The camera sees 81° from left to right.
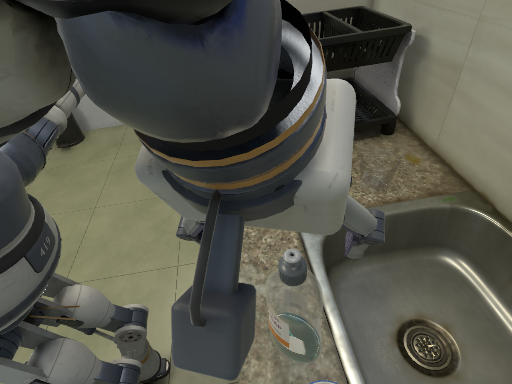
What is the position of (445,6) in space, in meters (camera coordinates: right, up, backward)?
(0.422, 0.413, -0.673)

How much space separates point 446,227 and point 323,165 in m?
0.705

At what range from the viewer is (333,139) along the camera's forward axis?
103mm

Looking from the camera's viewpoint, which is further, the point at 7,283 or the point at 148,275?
the point at 148,275

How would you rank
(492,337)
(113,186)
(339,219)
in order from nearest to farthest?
(339,219) → (492,337) → (113,186)

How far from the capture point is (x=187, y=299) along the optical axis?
10.0 cm

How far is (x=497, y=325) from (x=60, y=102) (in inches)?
41.26

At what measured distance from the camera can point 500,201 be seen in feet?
2.005

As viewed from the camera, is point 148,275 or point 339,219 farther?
point 148,275

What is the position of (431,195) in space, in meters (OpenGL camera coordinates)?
(0.392, -0.008, -0.675)

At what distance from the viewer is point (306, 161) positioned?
0.099 metres

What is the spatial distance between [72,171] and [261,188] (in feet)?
9.008

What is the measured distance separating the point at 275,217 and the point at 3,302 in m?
0.618

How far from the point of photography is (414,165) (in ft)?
2.494

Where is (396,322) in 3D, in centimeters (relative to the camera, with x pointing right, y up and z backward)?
(28.3, -26.3, -60.9)

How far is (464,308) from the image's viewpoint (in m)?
0.616

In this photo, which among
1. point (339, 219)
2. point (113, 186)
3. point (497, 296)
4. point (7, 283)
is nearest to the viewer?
point (339, 219)

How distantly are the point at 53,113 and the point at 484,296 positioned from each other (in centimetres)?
102.2

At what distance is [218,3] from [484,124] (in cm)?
74.7

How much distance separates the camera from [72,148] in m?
2.698

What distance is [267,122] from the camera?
77 mm

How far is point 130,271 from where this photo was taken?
63.46 inches

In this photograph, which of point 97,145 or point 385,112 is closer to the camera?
point 385,112
